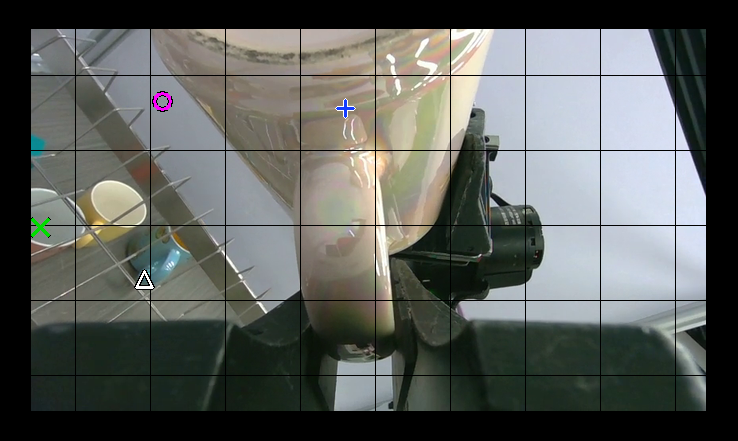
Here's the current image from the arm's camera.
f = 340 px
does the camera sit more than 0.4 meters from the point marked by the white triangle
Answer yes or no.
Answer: Yes.
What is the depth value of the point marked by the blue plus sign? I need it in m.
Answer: 0.074
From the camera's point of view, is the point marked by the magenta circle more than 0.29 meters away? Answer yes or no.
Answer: Yes.
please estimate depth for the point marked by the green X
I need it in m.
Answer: 0.443
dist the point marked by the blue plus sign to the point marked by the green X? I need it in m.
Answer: 0.562
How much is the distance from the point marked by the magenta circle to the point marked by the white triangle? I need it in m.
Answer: 0.370
